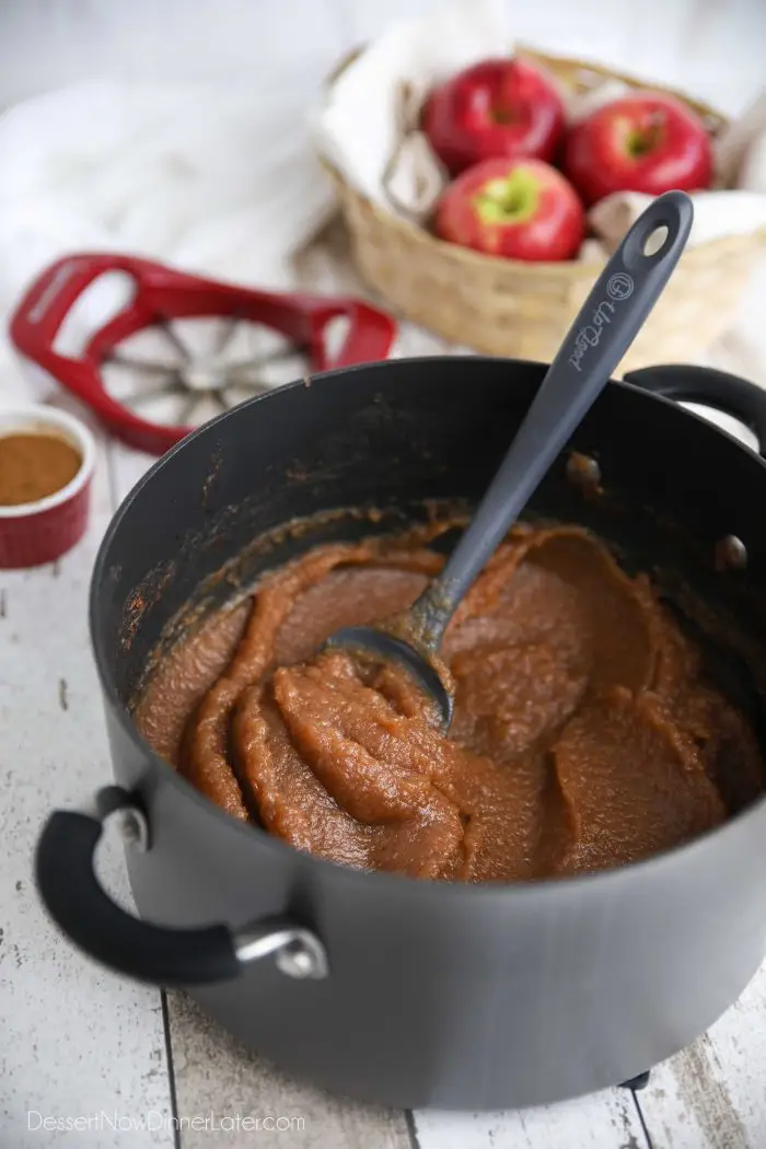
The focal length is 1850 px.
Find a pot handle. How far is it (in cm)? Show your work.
Pixel: (144, 938)
Edge pixels: (37, 852), (322, 977)
Size in pixels = sqrt((322 - 37)**2 + (977 - 852)**2) = 311 px
Actual size ~ 9.5 cm
Distance from the camera = focal length * actual size / size in pixels = 1850 * 9.5 / 311 = 56.5 cm
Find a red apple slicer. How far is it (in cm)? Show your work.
Pixel: (183, 344)
Edge pixels: (10, 337), (390, 344)
Size in pixels = sqrt((390 - 10)**2 + (344 - 337)**2) = 380 px
Actual size ~ 18.4 cm
Distance from the camera = focal length * actual size / size in pixels = 1850 * 18.4 / 380 = 89.6 cm
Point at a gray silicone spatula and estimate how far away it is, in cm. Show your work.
Pixel: (540, 436)
Edge pixels: (402, 661), (687, 197)
Size in pixels = sqrt((687 - 402)**2 + (661 - 197)**2) = 545 px
Actual size ~ 20.7 cm
Distance from the camera = focal length * actual size / size in pixels = 1850 * 20.7 / 545 = 70.3 cm
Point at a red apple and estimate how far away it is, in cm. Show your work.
Pixel: (512, 210)
Edge pixels: (439, 202), (583, 220)
Size in pixels = sqrt((583 - 439)**2 + (220 - 202)**2) = 145 px
Actual size ~ 6.9 cm
Distance from the camera = focal length * actual size / size in pixels = 1850 * 6.9 / 145 = 88.0 cm
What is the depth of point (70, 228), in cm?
93.1
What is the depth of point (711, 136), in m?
0.935
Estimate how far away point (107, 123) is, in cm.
98.3
